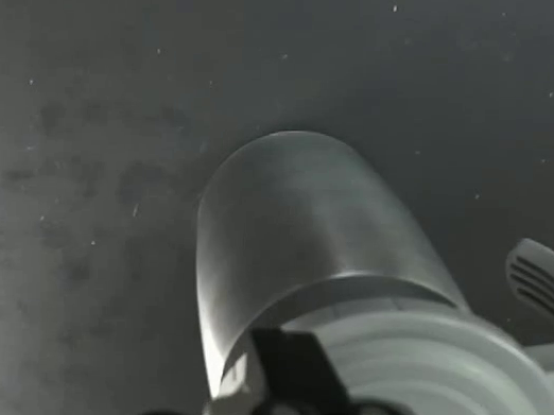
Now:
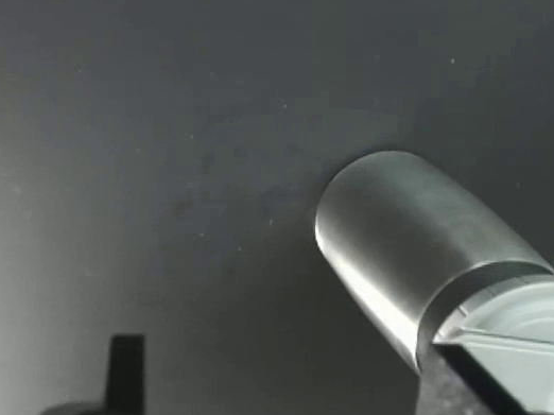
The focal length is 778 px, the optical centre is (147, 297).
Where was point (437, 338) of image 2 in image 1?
[218, 389]
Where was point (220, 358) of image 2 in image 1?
[66, 387]
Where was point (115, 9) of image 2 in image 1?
out of view
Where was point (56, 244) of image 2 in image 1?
out of view
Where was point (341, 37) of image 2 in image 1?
out of view
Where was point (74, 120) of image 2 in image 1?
out of view
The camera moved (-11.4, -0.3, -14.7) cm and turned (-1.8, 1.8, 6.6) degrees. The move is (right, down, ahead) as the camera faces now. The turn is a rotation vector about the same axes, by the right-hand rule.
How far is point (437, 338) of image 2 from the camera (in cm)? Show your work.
In image 1: (218, 389)
Lens distortion: small
Corrected for the turn = (218, 389) rotated by (1.8, -1.8, -6.6) degrees = (202, 357)
Parallax in x = 202 - 437 = -235 px
Pixels from centre = 202 - 147 = 55 px
Depth = (focal length * move right - pixels from centre * move ahead) / parallax = (778 * (-11.4) - 55 * (-14.7)) / (-235) = (-8869.2 - (-808.5)) / (-235) = -8060.7 / (-235) = 34.3 cm
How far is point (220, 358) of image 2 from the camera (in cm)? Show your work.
In image 1: (66, 387)
Lens distortion: small
Corrected for the turn = (66, 387) rotated by (1.8, -1.8, -6.6) degrees = (51, 373)
Parallax in x = 51 - 220 = -169 px
Pixels from centre = 51 - 147 = -96 px
Depth = (focal length * move right - pixels from centre * move ahead) / parallax = (778 * (-11.4) - (-96) * (-14.7)) / (-169) = (-8869.2 - 1411.2) / (-169) = -10280.4 / (-169) = 60.8 cm
